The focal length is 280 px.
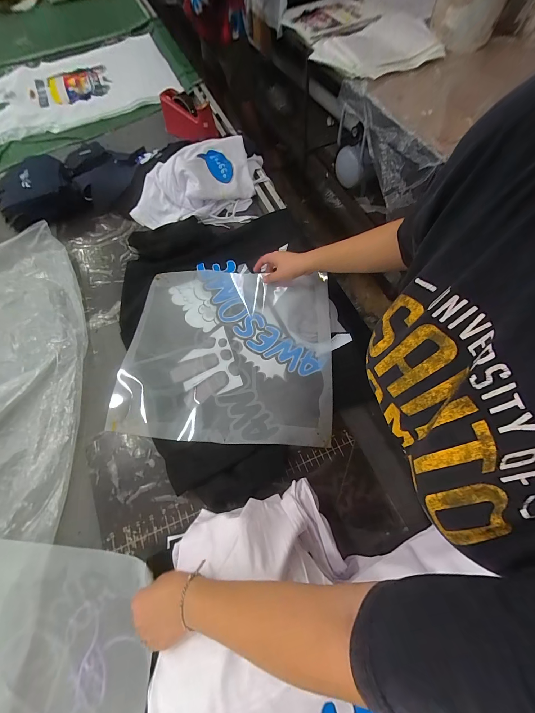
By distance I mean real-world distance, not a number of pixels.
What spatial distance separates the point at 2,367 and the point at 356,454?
832 mm

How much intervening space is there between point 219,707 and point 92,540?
0.336m

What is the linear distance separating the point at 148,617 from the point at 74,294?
28.58 inches

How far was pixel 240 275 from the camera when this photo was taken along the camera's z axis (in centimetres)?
72.6

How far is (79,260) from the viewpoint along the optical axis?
2.698 ft

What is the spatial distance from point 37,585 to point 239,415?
448 millimetres

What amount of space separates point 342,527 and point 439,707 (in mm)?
344

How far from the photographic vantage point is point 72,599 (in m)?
0.486

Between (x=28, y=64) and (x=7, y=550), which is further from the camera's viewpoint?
(x=28, y=64)

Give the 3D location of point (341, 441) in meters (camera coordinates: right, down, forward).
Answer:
(0.146, 0.170, 0.563)

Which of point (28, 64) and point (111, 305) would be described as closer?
point (111, 305)

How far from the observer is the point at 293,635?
0.257 m

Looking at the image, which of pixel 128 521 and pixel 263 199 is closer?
pixel 128 521

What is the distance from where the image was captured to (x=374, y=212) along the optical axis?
2.070m

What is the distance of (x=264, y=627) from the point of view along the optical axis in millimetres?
274

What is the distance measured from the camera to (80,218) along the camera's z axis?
2.720 ft

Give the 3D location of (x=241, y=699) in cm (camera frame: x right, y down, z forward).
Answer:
(-3.1, 41.1, 33.9)

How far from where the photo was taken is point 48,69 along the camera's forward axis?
1059mm

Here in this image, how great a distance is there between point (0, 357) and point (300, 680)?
0.863 meters

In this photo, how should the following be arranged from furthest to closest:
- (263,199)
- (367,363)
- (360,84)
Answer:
(360,84)
(263,199)
(367,363)

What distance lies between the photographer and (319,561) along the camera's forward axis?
0.461m

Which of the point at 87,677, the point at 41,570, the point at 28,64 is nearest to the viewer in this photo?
the point at 87,677

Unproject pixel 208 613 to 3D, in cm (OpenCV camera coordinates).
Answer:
(-6.7, 29.5, 32.5)
